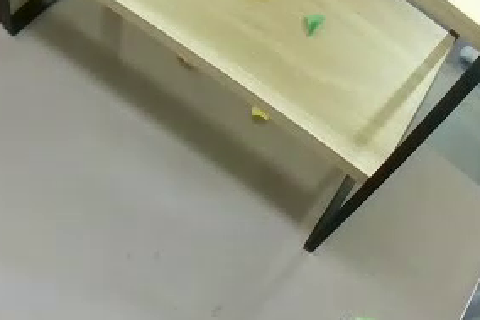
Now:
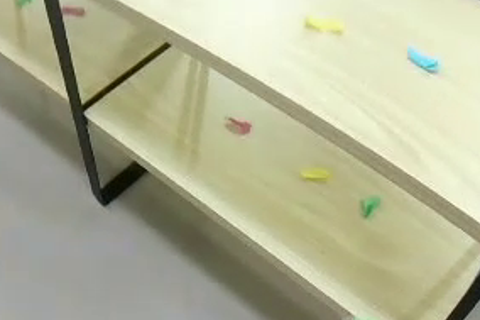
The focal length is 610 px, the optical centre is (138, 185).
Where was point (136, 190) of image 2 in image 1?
[45, 18]
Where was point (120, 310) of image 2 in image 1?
[39, 144]
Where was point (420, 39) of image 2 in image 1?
out of view
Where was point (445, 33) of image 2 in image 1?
out of view
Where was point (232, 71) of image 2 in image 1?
out of view
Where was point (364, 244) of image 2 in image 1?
[310, 61]
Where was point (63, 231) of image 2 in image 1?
out of view
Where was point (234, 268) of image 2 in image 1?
[156, 96]
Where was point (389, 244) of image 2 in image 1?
[336, 62]
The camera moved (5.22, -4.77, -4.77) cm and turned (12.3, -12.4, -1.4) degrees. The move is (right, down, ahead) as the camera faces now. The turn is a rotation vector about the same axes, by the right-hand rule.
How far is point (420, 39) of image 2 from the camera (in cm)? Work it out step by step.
In image 1: out of view, so can't triangulate
Estimated depth ≈ 39.7 cm
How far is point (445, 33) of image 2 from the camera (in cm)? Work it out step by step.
In image 1: out of view, so can't triangulate
Estimated depth ≈ 40.0 cm
